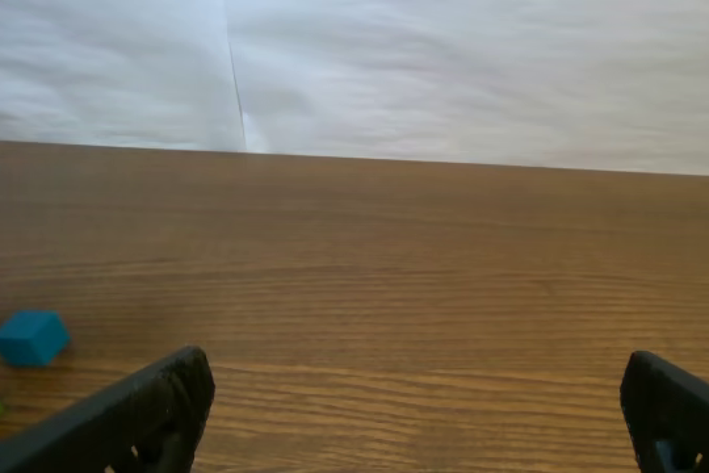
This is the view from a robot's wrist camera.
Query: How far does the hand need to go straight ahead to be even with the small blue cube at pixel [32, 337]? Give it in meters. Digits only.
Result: 0.145
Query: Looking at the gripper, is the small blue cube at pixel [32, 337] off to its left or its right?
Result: left
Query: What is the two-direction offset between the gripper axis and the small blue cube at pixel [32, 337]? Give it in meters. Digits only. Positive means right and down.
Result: [-0.261, 0.120]
